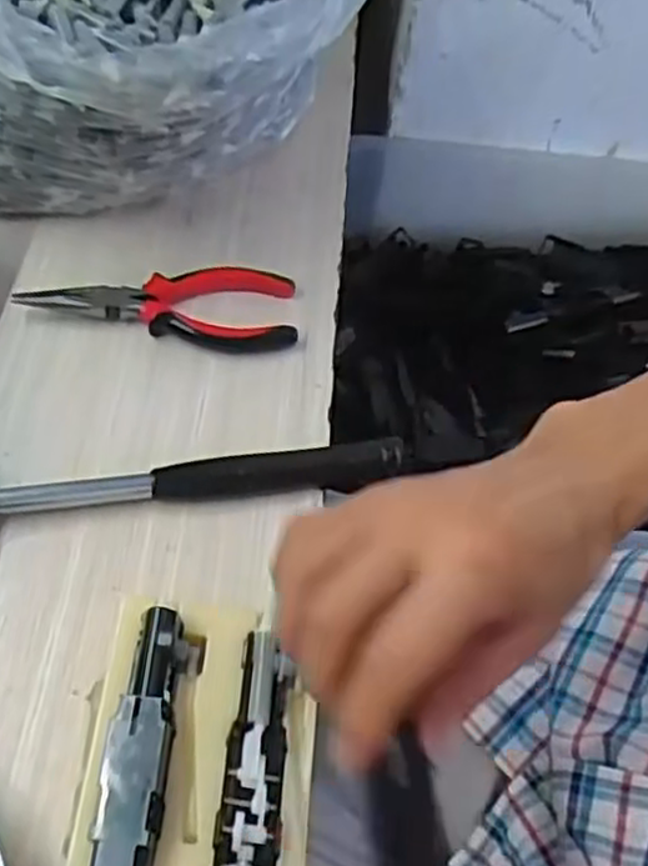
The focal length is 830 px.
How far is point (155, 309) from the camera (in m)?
0.481
